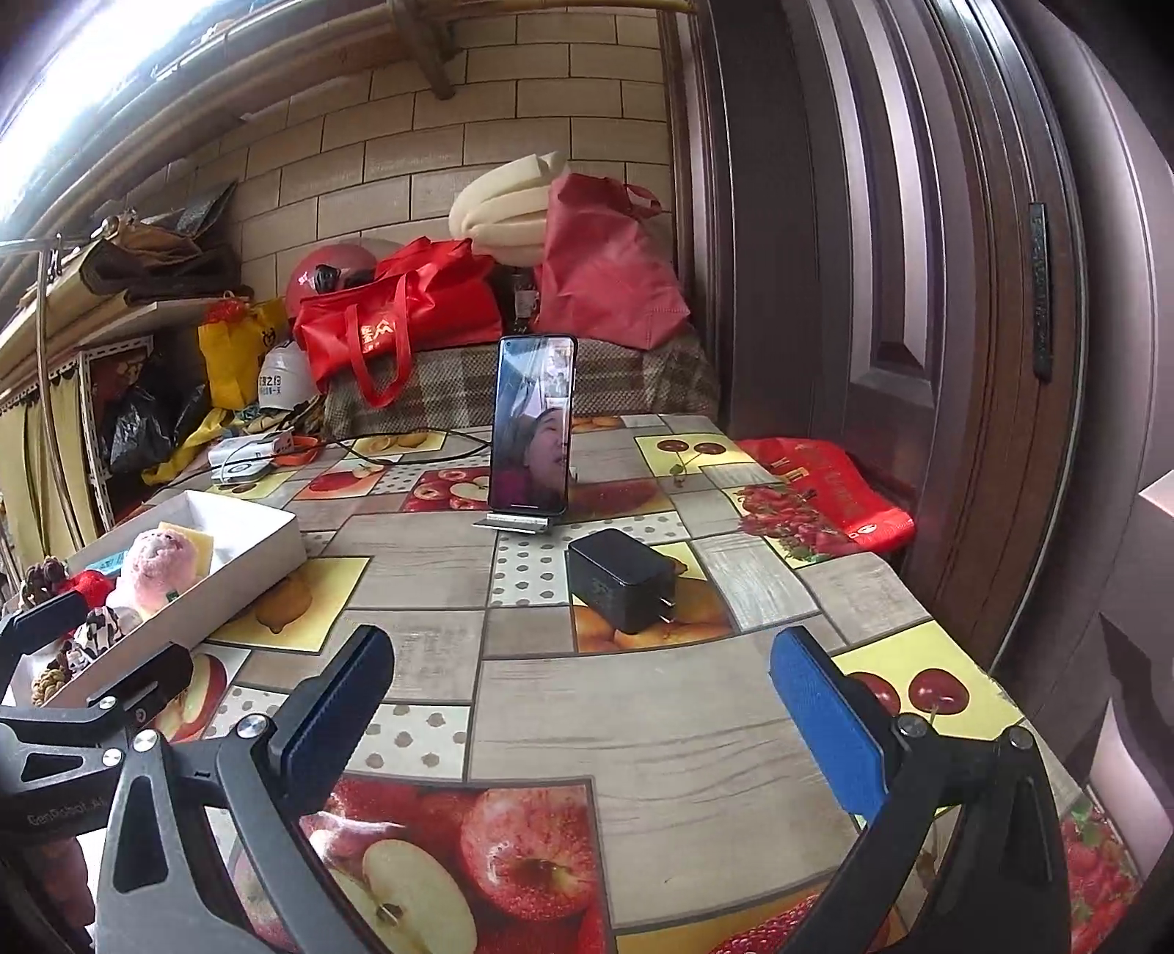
In reality, the larger of the black charger and the phone is the phone.
In image terms, the vertical direction the black charger must move to reach the phone is up.
For the white helmet to get to the black charger, it must be dragged across the image to the right.
Moving the phone over to the white helmet requires a horizontal shift in the frame to the left.
